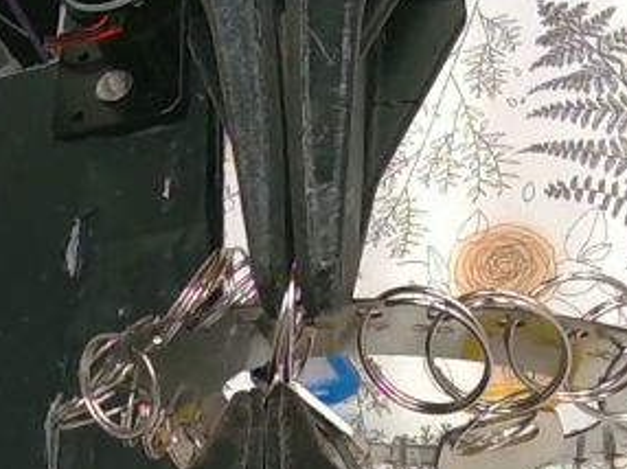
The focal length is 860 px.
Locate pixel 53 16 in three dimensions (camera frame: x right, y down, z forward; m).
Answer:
(-0.146, -0.122, 0.486)

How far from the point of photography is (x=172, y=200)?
0.395 metres

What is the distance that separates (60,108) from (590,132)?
9.97 inches

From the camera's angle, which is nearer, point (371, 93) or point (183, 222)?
point (371, 93)

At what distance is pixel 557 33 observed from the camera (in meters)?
0.388

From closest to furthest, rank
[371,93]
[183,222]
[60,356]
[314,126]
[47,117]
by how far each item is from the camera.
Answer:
[314,126] → [371,93] → [60,356] → [183,222] → [47,117]

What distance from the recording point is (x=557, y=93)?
372 millimetres

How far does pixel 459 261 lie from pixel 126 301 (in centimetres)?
14.3

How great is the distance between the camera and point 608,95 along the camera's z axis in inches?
14.37

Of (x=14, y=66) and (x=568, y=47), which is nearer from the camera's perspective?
(x=568, y=47)

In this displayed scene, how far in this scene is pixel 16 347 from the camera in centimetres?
37.0

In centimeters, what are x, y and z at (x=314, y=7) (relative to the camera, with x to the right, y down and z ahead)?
(0.0, -3.0, 11.8)

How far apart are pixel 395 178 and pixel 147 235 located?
0.113 meters

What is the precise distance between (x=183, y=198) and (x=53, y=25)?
0.523 ft

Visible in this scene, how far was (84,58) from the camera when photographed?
0.451 m

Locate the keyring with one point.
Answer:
[538,360]

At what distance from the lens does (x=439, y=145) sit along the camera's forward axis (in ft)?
1.222

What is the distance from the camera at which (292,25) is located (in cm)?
11.9
